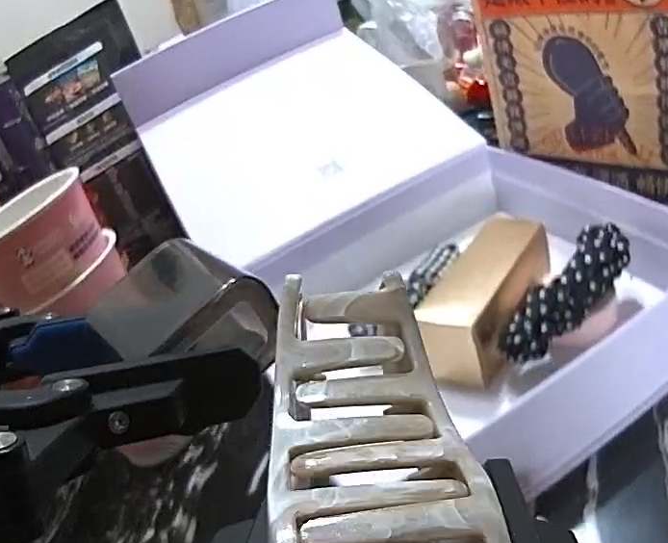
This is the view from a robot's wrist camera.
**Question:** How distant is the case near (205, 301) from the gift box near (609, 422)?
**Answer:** 19.4 cm

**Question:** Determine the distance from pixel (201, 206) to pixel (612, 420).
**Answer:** 31.6 cm

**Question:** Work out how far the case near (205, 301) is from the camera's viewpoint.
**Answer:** 14.3 cm

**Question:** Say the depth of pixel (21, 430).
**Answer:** 10.3 cm

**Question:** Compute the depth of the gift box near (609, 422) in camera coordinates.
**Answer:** 24.2 cm

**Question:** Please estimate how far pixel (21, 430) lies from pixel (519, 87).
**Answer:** 36.7 cm

